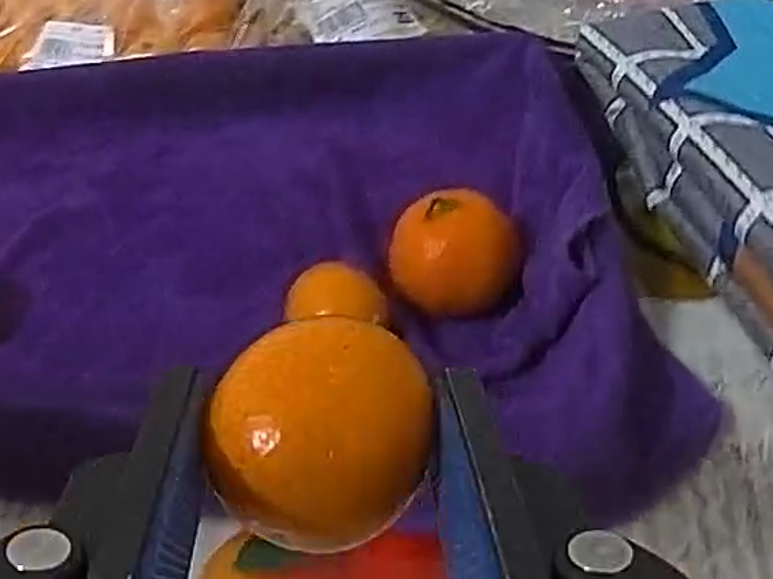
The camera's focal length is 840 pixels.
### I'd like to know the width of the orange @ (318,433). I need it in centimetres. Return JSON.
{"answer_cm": 2.9}

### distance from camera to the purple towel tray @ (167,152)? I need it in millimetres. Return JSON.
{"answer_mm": 388}

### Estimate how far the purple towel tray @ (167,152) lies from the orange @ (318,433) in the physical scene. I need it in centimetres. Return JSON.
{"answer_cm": 29.9}

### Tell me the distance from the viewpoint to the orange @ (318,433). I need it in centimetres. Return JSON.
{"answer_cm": 10.1}

